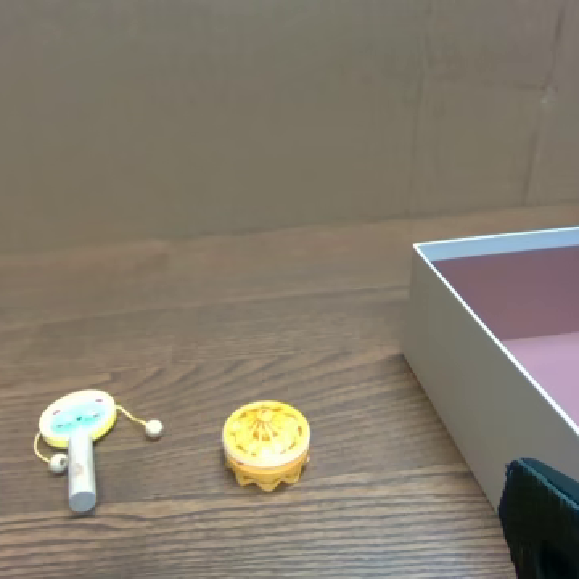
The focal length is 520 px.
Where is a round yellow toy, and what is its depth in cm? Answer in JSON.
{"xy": [266, 435], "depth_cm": 30.5}
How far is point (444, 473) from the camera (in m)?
0.298
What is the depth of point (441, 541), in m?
0.263
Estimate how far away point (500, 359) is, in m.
0.250
